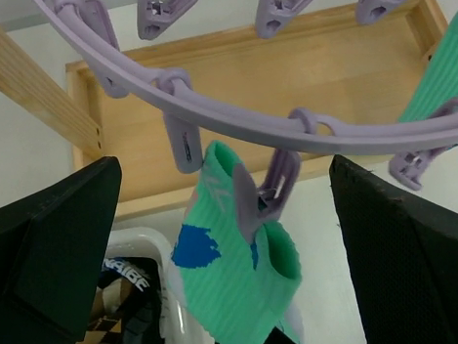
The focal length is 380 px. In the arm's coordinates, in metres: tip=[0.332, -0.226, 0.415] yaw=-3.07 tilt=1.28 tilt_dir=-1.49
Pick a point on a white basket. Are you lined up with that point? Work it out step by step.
White basket: at (182, 331)
Where the gripper would land, going straight down: (231, 246)
Gap right in the image ~ -0.052 m
Gap up in the image ~ -0.092 m
Image right, in the arm's axes = (cos(yaw), sin(yaw)) = (cos(-3.07), sin(-3.07)) = (-0.997, -0.072)
Image up, in the arm's axes = (-sin(yaw), cos(yaw)) = (0.072, -0.997)
Move = gap right * image right + gap up * image up = -0.052 * (-0.997, -0.072) + (-0.092) * (0.072, -0.997) = (0.045, 0.095) m
Goal = tip + move = (0.332, -0.226) + (0.045, 0.095) = (0.377, -0.131) m
Distance to move = sqrt(0.045**2 + 0.095**2) = 0.105 m
Lined up (within 0.02 m)? 0.105 >= 0.02, so no
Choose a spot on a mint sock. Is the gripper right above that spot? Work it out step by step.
Mint sock: at (236, 286)
Where the gripper would land, going straight down: (231, 246)
Gap right in the image ~ 0.005 m
Gap up in the image ~ -0.045 m
Image right, in the arm's axes = (cos(yaw), sin(yaw)) = (cos(-3.07), sin(-3.07)) = (-0.997, -0.072)
Image up, in the arm's axes = (-sin(yaw), cos(yaw)) = (0.072, -0.997)
Move = gap right * image right + gap up * image up = 0.005 * (-0.997, -0.072) + (-0.045) * (0.072, -0.997) = (-0.008, 0.045) m
Goal = tip + move = (0.332, -0.226) + (-0.008, 0.045) = (0.324, -0.181) m
Distance to move = sqrt((-0.008)**2 + 0.045**2) = 0.046 m
Lined up (within 0.02 m)? 0.046 >= 0.02, so no
